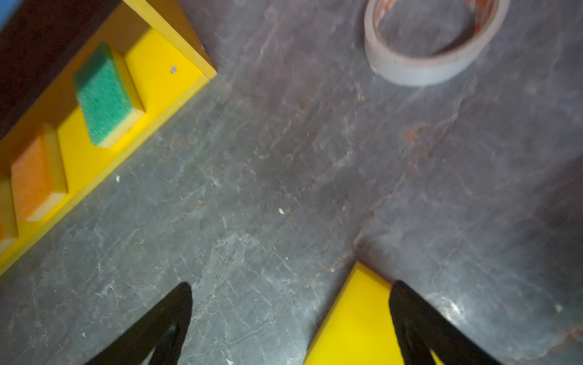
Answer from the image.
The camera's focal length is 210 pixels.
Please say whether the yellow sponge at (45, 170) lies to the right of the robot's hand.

no

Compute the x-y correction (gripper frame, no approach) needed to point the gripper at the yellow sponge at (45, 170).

left 31.5 cm; down 2.6 cm

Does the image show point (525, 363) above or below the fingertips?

below

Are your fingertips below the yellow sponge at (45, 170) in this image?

yes

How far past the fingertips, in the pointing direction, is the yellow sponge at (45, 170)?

about 18.5 cm

